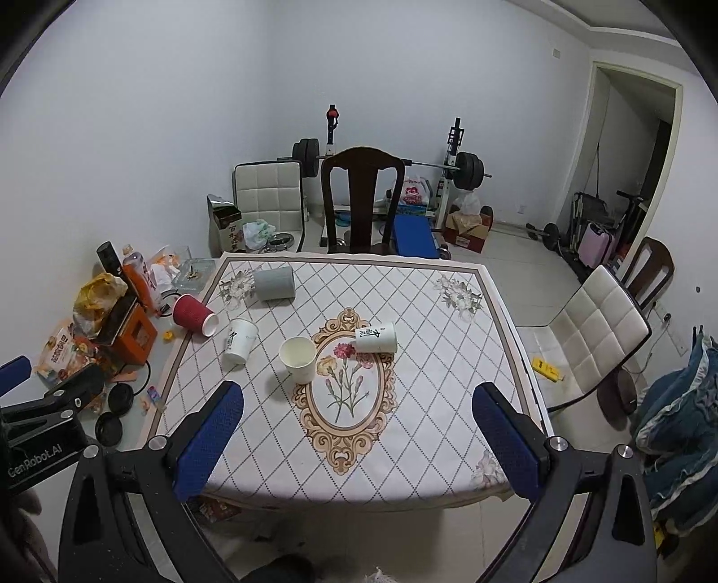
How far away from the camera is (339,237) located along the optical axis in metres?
2.246

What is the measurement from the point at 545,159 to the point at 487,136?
0.737 m

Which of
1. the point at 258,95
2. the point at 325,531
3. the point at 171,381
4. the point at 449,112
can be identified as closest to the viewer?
the point at 171,381

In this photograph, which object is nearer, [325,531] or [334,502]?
[334,502]

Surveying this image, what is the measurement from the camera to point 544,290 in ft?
6.349

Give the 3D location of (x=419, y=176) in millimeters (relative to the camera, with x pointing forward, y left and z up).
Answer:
(2268, -569, 1154)

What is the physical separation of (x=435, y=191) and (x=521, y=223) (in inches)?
44.42

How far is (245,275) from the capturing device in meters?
0.790

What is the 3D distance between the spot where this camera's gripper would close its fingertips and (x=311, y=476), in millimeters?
403

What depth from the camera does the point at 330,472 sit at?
1.404ft

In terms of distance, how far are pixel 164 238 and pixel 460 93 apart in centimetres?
234.0

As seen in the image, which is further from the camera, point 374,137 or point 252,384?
point 374,137

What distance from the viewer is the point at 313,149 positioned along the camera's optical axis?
1.838m

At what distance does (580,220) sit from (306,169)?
2.739 meters

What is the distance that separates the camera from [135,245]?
669 mm

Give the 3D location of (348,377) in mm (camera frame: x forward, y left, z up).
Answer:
(571, 18, -154)

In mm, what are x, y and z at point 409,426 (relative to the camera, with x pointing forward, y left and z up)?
(497, -103, -237)

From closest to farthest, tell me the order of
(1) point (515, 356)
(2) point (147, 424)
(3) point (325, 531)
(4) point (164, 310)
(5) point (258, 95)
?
(2) point (147, 424) → (1) point (515, 356) → (4) point (164, 310) → (3) point (325, 531) → (5) point (258, 95)

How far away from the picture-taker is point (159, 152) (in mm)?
687

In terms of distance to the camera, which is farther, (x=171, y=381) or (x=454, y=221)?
(x=454, y=221)

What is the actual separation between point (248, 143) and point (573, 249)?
3.161 metres

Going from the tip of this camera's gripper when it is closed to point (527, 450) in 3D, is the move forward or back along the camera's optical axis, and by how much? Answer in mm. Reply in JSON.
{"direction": "back", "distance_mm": 61}

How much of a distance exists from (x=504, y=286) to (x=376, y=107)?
1755mm

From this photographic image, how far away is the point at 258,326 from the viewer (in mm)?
656

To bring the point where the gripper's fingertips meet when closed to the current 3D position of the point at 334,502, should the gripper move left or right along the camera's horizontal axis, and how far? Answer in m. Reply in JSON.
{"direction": "left", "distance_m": 0.041}

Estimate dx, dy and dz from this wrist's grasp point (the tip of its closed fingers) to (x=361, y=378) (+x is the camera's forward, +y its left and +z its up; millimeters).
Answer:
(442, -9, -120)

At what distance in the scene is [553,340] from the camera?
1.013 metres
